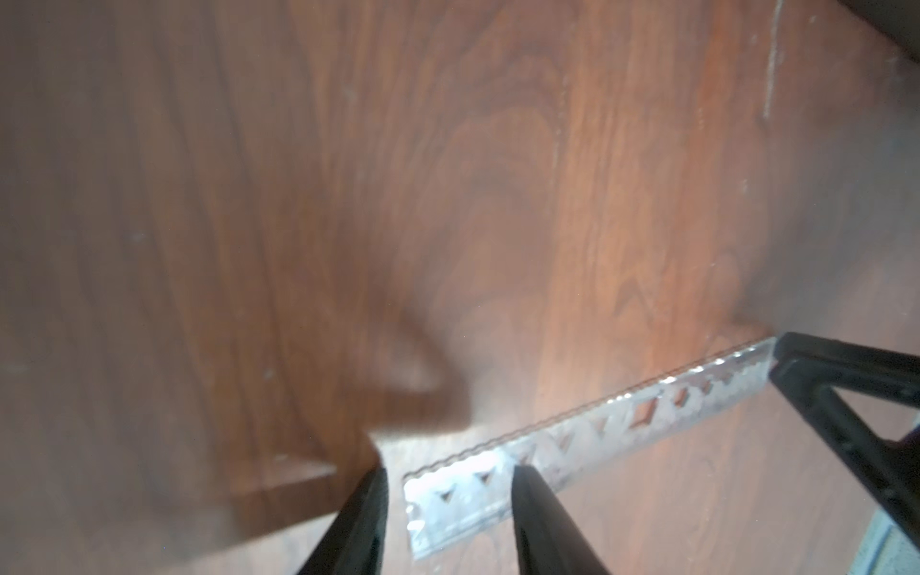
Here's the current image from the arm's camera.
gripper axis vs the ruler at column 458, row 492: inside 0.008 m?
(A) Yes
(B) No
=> (B) No
